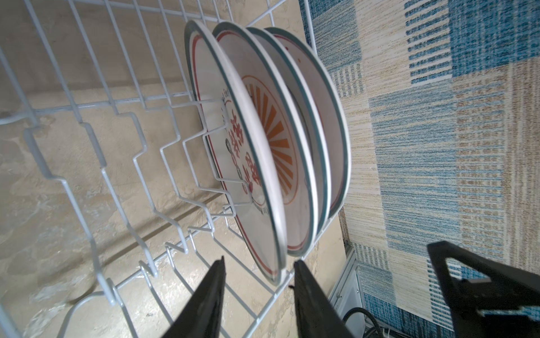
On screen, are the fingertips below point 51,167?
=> Yes
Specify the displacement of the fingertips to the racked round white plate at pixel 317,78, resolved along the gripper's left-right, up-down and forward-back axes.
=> Right 39 millimeters, up 79 millimeters and forward 80 millimeters
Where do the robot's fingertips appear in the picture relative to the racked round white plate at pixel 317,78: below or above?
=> Below
